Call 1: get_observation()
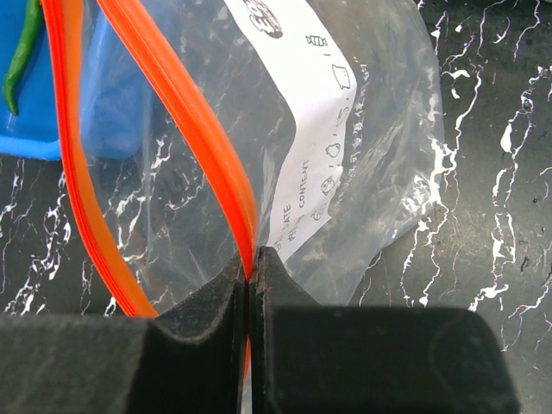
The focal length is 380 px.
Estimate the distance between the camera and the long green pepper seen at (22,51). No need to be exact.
About 522 millimetres.
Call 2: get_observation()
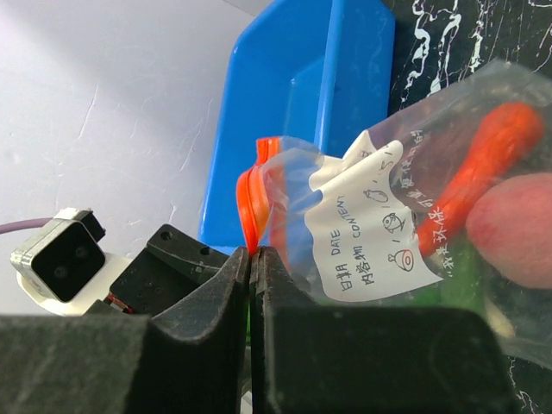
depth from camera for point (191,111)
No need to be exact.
About 745 millimetres.
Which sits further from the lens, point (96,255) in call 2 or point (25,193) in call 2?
Point (25,193) in call 2.
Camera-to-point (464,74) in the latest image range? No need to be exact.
About 401 millimetres.
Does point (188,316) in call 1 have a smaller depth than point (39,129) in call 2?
Yes.
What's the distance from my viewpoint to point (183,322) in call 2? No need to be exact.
About 76 millimetres.
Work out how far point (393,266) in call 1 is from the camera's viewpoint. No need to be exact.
About 356 millimetres.
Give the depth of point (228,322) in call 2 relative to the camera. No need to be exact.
About 83 millimetres.
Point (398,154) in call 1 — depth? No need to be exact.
About 330 millimetres.
